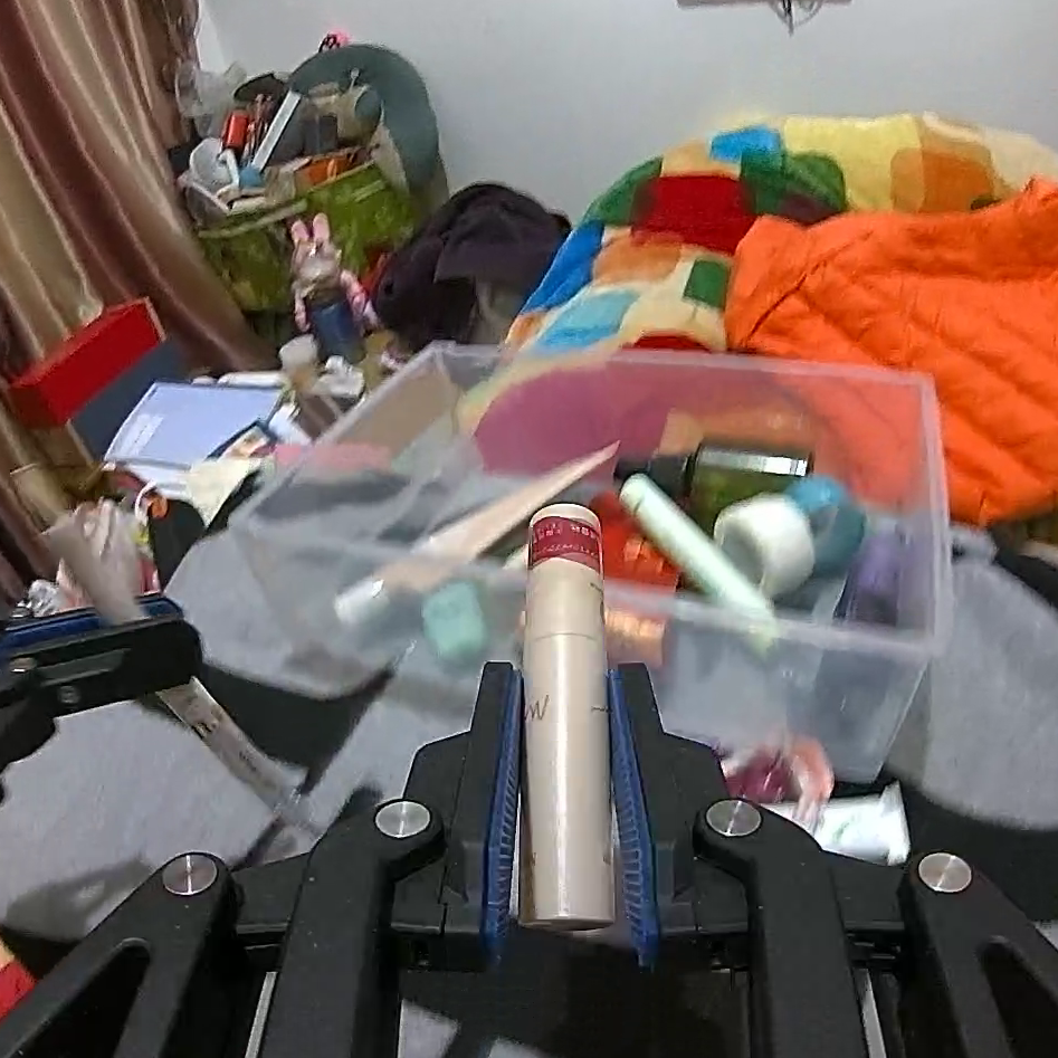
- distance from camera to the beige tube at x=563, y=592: 13 cm.
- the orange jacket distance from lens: 46 cm.
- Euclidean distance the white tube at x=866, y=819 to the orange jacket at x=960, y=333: 42 cm.
